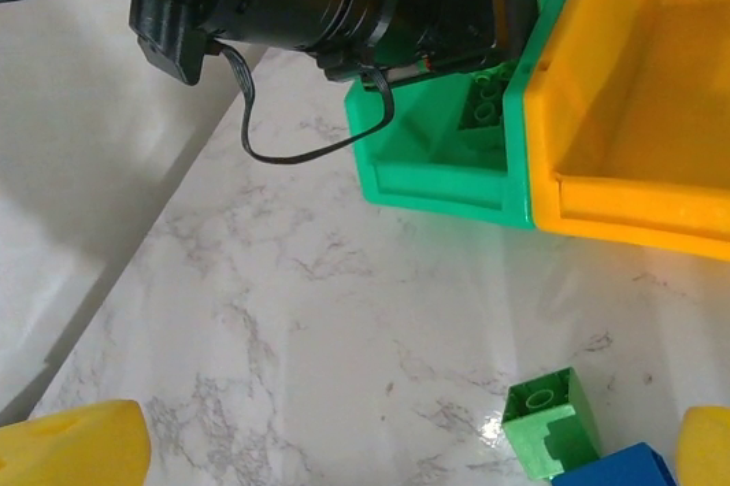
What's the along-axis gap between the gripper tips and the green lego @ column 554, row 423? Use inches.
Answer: Close to 3.7 inches.
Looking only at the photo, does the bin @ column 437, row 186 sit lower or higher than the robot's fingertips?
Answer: The bin @ column 437, row 186 is higher in the photo.
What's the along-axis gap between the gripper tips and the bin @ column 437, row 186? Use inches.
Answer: Close to 8.4 inches.
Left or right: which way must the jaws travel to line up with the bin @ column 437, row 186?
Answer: I'm going with right.
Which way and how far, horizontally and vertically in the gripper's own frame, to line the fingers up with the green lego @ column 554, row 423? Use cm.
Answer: Shift 5.7 centimeters right and 9.2 centimeters down.
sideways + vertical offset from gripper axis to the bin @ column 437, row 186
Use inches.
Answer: Go 0.5 inches right and 1.4 inches down.
